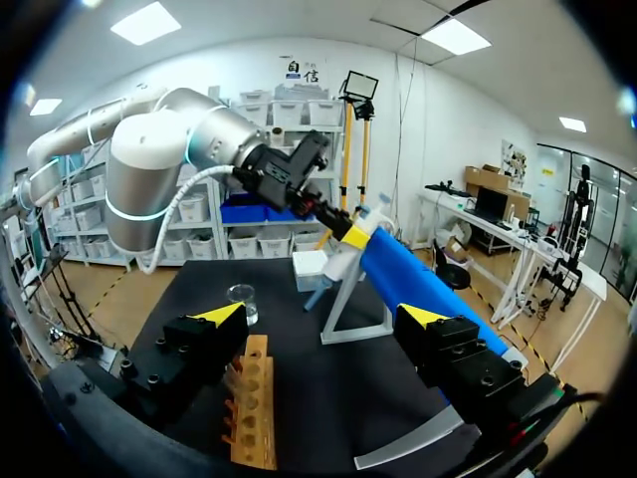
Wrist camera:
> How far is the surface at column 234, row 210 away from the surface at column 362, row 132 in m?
1.60 metres
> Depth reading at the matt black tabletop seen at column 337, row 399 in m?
0.28 metres
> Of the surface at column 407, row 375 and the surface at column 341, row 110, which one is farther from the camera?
the surface at column 341, row 110
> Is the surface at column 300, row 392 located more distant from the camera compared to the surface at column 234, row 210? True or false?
false
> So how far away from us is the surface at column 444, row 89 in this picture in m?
2.11 metres
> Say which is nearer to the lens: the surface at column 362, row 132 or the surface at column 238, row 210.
the surface at column 238, row 210
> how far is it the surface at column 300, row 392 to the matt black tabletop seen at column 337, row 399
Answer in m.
0.07 metres
